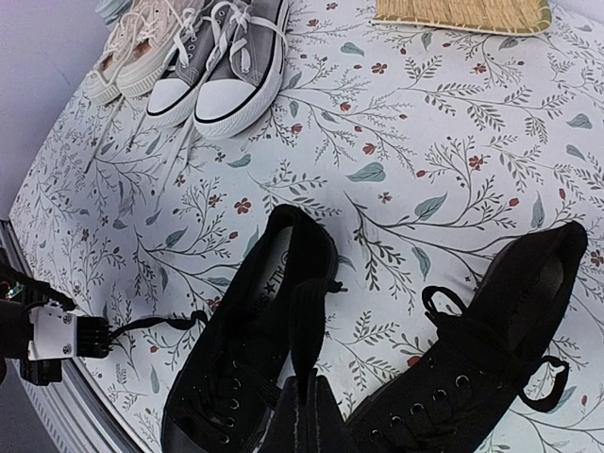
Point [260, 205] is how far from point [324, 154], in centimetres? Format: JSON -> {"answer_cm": 8}
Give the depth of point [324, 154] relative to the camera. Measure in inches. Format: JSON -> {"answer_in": 12}
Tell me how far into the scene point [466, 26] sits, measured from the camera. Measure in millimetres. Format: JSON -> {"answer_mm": 267}
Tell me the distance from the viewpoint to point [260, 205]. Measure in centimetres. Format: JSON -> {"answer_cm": 30}
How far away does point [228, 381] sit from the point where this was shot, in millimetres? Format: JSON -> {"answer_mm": 211}
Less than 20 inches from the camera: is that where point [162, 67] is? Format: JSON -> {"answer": true}
